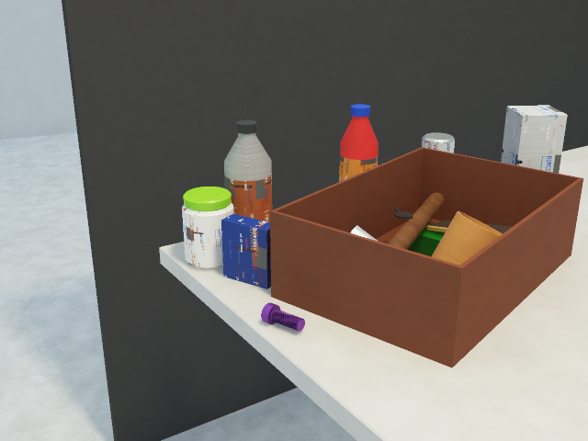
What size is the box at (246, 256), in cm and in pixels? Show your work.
Actual size ≈ 9.0 cm
Opposite edges: (246, 217), (246, 282)
Size in the image = 282 - 217 = 65 px
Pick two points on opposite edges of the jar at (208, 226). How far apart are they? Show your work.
Actual size ≈ 11.7 cm
Opposite edges: (208, 186), (208, 269)
Size in the image = 269 - 186 = 83 px
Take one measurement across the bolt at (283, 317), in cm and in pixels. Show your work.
Actual size ≈ 5.6 cm
Opposite edges: (262, 310), (304, 324)
Size in the image = √((304 - 262)² + (324 - 310)²) = 44 px
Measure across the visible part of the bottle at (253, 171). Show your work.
Actual size ≈ 6.8 cm
Opposite edges: (224, 171), (271, 171)
Size in the image = 271 - 224 = 47 px
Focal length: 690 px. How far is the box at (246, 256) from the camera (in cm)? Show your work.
Distance = focal length × actual size / size in the image = 690 × 9.0 / 65 = 95.5 cm
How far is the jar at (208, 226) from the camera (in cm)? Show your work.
Distance = focal length × actual size / size in the image = 690 × 11.7 / 83 = 97.3 cm
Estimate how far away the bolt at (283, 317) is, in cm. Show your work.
Distance = focal length × actual size / size in the image = 690 × 5.6 / 44 = 87.8 cm
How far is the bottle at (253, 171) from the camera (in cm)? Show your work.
Distance = focal length × actual size / size in the image = 690 × 6.8 / 47 = 99.8 cm
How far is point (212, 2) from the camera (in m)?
1.317
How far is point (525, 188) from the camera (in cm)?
103.3
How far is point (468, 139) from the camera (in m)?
1.831
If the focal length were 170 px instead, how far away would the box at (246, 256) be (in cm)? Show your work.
Distance = focal length × actual size / size in the image = 170 × 9.0 / 65 = 23.5 cm
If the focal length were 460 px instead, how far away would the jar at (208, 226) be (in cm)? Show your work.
Distance = focal length × actual size / size in the image = 460 × 11.7 / 83 = 64.8 cm
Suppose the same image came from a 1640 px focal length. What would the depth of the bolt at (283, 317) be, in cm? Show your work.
Distance = focal length × actual size / size in the image = 1640 × 5.6 / 44 = 208.7 cm
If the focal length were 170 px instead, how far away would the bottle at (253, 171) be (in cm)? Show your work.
Distance = focal length × actual size / size in the image = 170 × 6.8 / 47 = 24.6 cm
